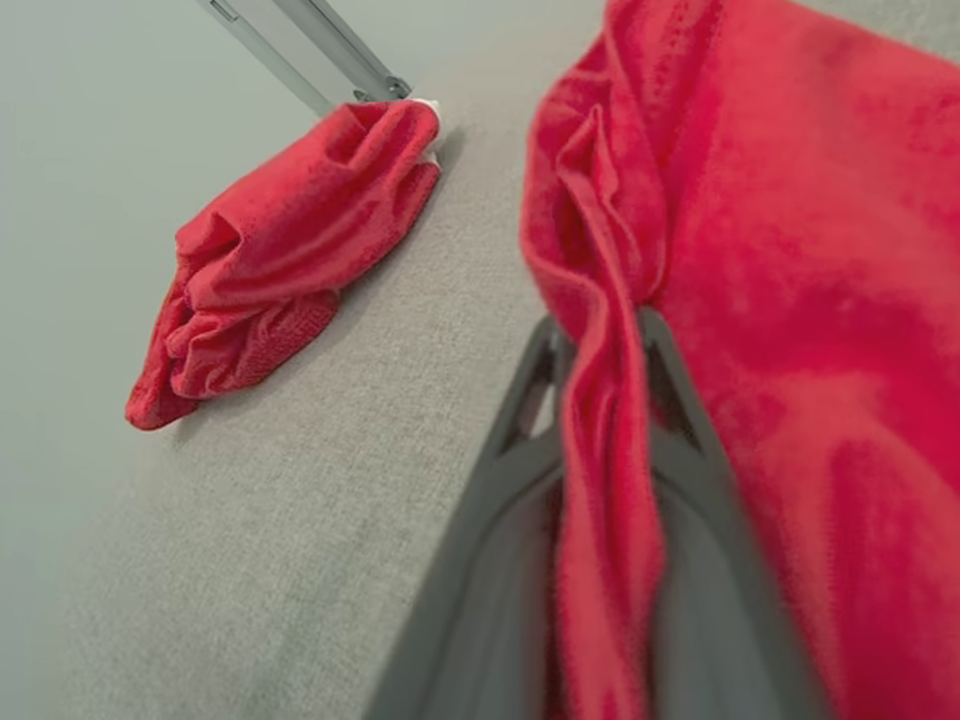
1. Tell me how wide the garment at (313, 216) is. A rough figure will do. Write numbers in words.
eight centimetres
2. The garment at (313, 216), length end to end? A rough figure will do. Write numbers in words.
nineteen centimetres
